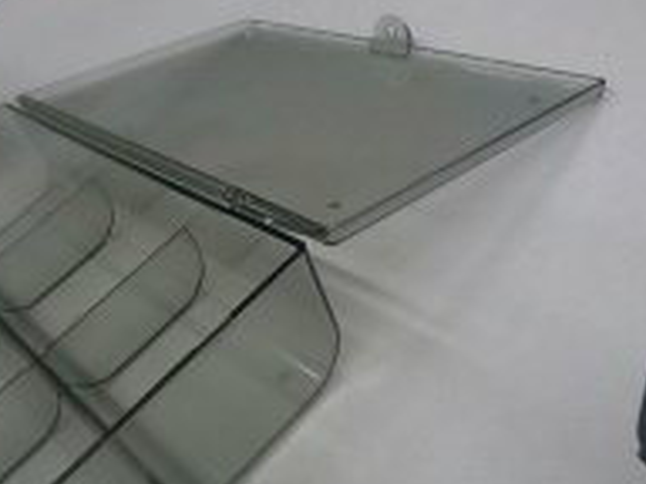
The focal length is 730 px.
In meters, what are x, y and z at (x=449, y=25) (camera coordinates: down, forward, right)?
(-0.087, 0.307, 0.050)

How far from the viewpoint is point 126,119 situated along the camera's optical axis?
338 millimetres

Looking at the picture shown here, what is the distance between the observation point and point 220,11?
391mm

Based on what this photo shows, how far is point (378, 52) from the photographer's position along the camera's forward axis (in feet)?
1.016

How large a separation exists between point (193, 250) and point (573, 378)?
0.129m

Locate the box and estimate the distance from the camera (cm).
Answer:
(75, 304), 25.0 cm

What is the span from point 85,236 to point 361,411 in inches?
5.64

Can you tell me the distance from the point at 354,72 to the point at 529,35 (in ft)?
0.218

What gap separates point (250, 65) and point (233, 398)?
0.204 m

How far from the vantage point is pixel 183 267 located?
0.810 ft

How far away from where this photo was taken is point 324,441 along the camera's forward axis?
183mm

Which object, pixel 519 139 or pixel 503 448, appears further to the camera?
pixel 519 139

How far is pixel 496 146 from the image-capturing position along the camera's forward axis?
240 millimetres

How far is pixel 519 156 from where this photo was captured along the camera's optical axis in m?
0.238

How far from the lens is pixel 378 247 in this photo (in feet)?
0.746

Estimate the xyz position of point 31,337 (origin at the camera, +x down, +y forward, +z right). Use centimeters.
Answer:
(3.3, 24.3, -10.1)

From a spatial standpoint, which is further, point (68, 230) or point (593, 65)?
point (68, 230)

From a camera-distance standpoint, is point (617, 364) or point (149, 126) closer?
point (617, 364)
